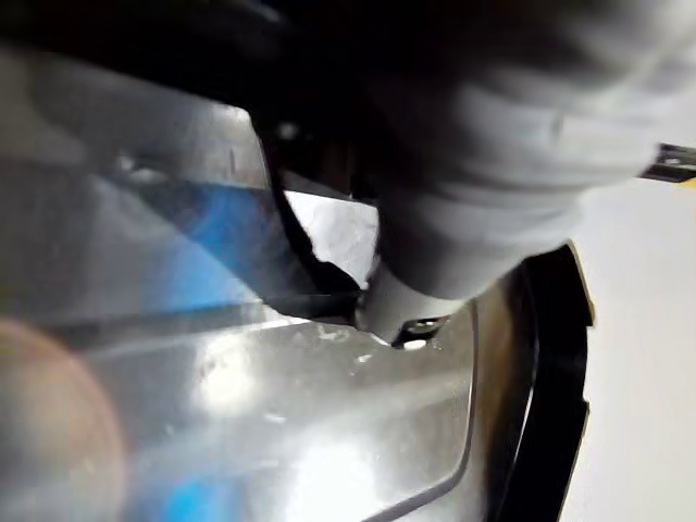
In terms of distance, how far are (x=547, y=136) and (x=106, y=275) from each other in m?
0.117

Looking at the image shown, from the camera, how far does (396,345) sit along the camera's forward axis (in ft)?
0.354

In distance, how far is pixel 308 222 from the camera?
0.362 feet

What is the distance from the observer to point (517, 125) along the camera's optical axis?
0.064 metres

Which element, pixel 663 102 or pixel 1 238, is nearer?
pixel 663 102

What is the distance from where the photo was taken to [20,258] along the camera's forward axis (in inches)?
2.88

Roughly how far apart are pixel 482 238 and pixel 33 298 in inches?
3.96

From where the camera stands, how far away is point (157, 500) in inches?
3.71

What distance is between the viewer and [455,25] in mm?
84

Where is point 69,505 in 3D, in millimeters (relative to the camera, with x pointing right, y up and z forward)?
(-71, -57, 79)

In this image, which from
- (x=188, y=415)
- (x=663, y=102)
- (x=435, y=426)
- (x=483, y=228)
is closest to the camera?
(x=663, y=102)

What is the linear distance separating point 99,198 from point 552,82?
114 mm

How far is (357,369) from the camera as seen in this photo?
0.124m

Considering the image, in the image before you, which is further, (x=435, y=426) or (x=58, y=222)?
(x=435, y=426)

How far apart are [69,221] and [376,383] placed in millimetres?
109

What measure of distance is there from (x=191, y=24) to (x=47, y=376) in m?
0.090

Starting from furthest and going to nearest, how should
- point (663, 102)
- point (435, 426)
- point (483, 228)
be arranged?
point (435, 426), point (483, 228), point (663, 102)

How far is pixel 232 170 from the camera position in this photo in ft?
0.317

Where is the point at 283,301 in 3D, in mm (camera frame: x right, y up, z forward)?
(-24, -10, 108)

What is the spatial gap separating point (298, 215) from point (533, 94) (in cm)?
7.3

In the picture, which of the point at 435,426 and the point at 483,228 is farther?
the point at 435,426

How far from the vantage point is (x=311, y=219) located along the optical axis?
0.111 m

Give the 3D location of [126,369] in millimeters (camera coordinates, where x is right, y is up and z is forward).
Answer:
(-60, -25, 85)
